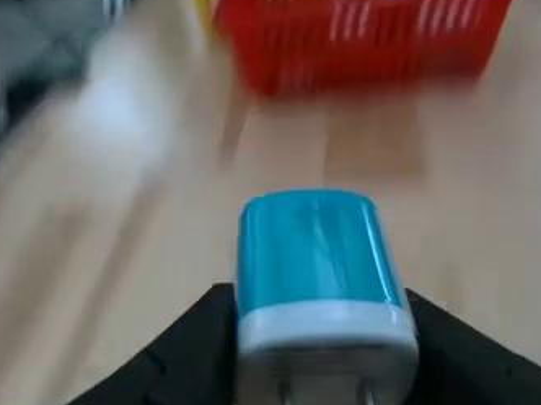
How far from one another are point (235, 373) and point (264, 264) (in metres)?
0.018

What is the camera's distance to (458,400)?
0.072 m

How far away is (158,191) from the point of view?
24.1 cm

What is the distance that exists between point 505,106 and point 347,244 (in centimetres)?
19.6

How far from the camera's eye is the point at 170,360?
0.072 metres

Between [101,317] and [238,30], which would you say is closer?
[101,317]

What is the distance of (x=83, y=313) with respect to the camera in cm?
18.8

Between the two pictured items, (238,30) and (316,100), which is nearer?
(238,30)

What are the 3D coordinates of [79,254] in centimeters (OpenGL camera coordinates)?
(-7.8, -2.1, -21.4)

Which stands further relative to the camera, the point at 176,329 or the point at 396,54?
the point at 396,54

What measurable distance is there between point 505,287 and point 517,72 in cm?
15.2

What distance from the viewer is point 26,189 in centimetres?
26.1

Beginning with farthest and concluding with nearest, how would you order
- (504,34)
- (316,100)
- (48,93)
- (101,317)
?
1. (48,93)
2. (504,34)
3. (316,100)
4. (101,317)

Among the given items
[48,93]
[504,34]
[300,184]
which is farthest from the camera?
[48,93]

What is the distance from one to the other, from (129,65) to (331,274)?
319 millimetres

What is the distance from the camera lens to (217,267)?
196 mm

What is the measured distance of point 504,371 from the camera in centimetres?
7.0

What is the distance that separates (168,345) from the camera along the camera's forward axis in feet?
0.252

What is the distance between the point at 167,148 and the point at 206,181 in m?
0.041

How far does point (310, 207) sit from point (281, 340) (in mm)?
29

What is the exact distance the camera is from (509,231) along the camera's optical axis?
18.7 centimetres

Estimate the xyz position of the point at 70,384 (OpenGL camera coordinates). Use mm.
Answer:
(-63, -58, -164)

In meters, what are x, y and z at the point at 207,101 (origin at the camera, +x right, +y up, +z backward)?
(-0.036, 0.057, -0.304)
